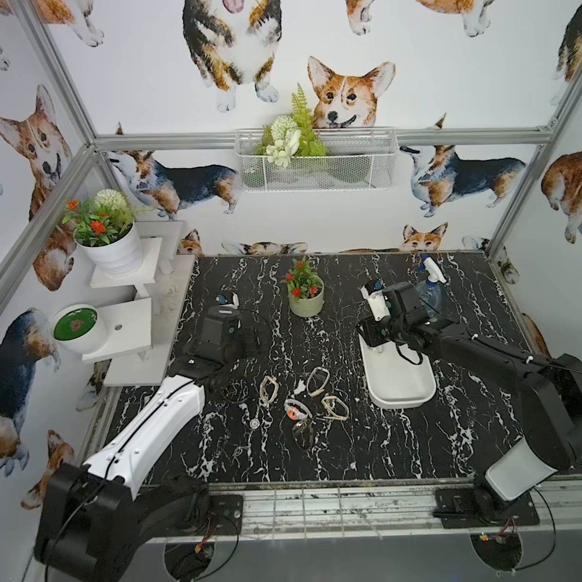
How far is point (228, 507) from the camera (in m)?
0.76
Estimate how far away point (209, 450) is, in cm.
84.2
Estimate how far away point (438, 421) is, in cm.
88.0
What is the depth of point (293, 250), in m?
1.28
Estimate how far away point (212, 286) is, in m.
1.17
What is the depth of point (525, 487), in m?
0.59
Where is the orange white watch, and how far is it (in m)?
(295, 411), 0.868 m
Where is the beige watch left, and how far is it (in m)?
(263, 396), 0.915 m
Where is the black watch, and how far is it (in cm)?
(303, 431), 86.7 cm
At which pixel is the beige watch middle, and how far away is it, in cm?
(317, 380), 94.8 cm
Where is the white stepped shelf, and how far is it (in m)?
(160, 242), 0.959 m
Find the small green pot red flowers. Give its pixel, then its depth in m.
(305, 287), 1.002 m
